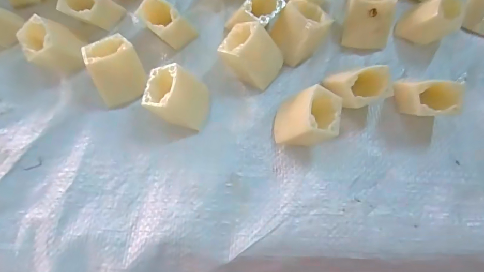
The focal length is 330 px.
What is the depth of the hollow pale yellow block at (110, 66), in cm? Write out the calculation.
Endpoints: (101, 39), (131, 101)
Physical size ≈ 5.3 cm
Size in pixels = √((131 − 101)² + (101 − 39)²) = 69 px
Depth = focal length × physical size / size in pixels = 330 × 5.3 / 69 = 25.3 cm
